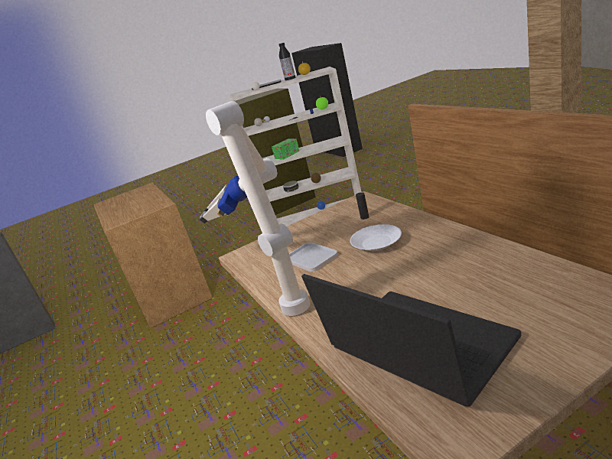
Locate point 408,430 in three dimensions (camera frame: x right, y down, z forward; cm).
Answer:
(16.5, 32.4, 74.6)

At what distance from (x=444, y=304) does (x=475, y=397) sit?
27.2cm

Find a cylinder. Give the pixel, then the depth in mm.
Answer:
(362, 206), 1469 mm

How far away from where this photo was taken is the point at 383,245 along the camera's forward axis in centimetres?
129.5

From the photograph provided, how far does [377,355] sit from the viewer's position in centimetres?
85.7

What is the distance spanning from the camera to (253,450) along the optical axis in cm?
154.3

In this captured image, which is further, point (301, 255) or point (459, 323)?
point (301, 255)

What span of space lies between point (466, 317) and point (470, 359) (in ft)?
0.40

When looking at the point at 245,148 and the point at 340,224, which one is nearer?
the point at 245,148

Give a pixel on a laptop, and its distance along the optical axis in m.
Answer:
(414,338), 0.739 m

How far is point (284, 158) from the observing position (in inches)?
97.32

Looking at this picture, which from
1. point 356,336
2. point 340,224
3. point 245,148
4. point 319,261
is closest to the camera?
point 356,336

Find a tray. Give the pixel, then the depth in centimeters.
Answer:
(312, 256), 134.3 centimeters

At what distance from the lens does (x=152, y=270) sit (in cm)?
230.7

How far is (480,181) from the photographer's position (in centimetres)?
155.3

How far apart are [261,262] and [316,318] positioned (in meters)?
0.37

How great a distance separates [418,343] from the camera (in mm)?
738

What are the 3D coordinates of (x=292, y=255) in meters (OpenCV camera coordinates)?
(-0.040, 0.077, 1.382)

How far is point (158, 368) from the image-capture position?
2.07 m

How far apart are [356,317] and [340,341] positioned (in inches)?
4.82

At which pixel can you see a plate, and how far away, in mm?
[375,237], 1351 mm
